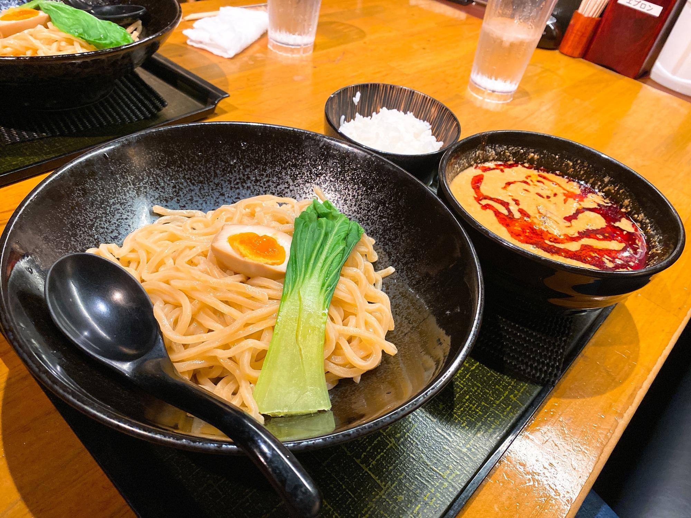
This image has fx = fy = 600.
I'd like the distance from the camera to the bok choy at (306,313).
Options: 0.30 m | 0.48 m
Answer: 0.30 m
How much is the distance from the bok choy at (306,313) to the soft-boiled egg half at (252,250)?
Options: 0.03 m | 0.05 m
Answer: 0.05 m
How far away does the white napkin sit from the point where this was shot?
Options: 0.35 m | 0.60 m | 0.20 m | 1.04 m
Answer: 0.60 m
dist point (353,366) to the white napkin at (228,30)?
Options: 0.20 m | 0.09 m | 0.43 m
Answer: 0.43 m
